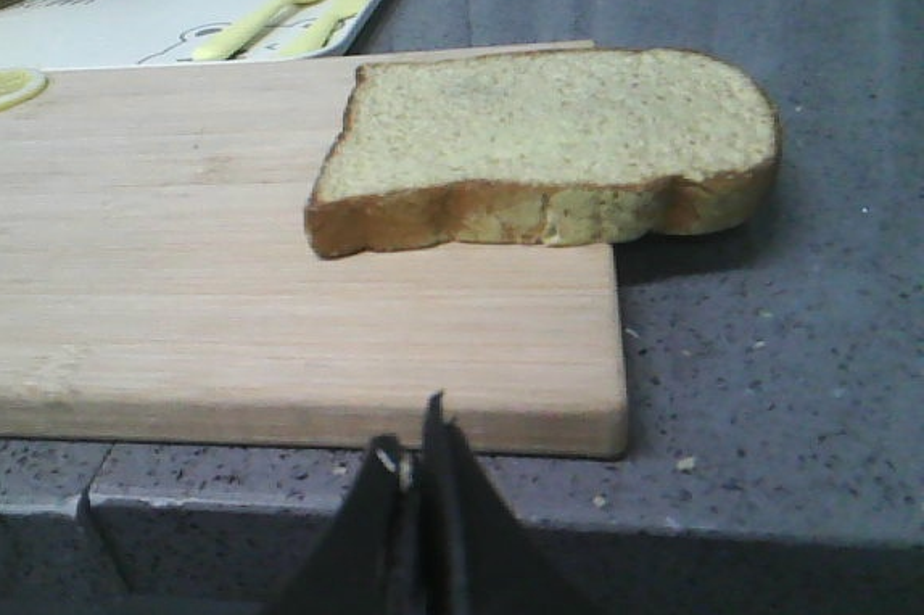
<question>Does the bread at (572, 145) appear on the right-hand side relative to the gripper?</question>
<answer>Yes.</answer>
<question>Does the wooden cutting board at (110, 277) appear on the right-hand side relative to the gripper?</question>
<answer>No.</answer>
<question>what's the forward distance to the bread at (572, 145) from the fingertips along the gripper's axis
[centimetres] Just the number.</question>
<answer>14.5</answer>
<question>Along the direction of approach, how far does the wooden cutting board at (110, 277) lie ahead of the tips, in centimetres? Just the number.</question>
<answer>12.9</answer>
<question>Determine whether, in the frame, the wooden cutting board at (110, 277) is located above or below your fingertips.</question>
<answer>Above.</answer>
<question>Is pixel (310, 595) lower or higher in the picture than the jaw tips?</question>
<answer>Lower.</answer>
